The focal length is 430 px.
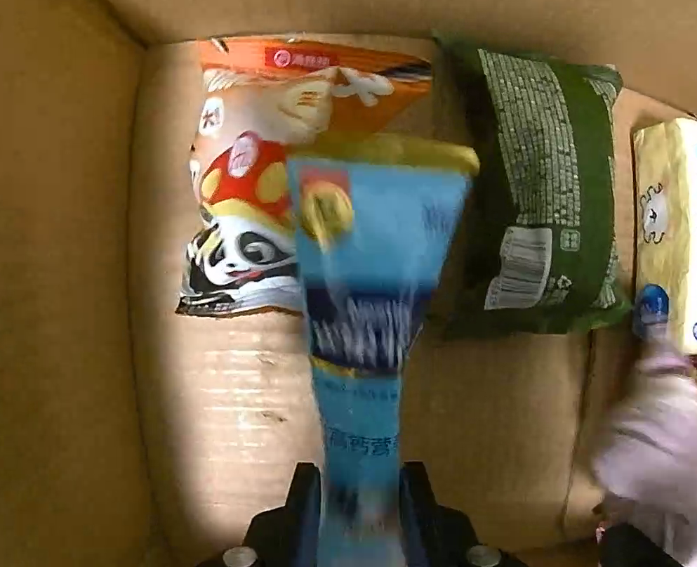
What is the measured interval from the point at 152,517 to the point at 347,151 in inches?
6.62

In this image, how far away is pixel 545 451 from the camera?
171 mm

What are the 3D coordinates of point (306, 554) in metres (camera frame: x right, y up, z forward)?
(-0.009, -0.054, 0.075)

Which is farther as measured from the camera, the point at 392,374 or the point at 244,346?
the point at 244,346

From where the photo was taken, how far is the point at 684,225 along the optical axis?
5.01 inches

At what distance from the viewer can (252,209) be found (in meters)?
0.119

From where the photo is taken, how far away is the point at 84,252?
122mm

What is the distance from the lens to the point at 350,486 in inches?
3.44

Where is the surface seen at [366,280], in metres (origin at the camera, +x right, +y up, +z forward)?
(0.003, 0.001, 0.087)

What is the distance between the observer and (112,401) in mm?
137

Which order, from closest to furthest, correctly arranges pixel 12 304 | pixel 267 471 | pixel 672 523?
pixel 12 304, pixel 672 523, pixel 267 471

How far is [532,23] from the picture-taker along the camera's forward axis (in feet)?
0.425

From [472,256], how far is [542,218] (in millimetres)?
37

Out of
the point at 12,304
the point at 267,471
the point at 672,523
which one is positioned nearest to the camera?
the point at 12,304

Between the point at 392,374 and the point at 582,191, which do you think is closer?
the point at 392,374

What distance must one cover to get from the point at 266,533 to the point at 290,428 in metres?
0.085

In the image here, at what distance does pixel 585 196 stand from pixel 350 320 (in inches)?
3.39

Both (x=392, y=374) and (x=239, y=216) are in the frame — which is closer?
(x=392, y=374)

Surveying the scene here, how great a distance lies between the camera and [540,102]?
12.3cm

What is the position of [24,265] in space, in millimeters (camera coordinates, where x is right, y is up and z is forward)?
(-86, 9, 92)

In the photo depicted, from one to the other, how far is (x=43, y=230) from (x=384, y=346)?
0.324 feet

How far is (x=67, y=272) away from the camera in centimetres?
11.2

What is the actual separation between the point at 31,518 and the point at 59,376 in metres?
0.043
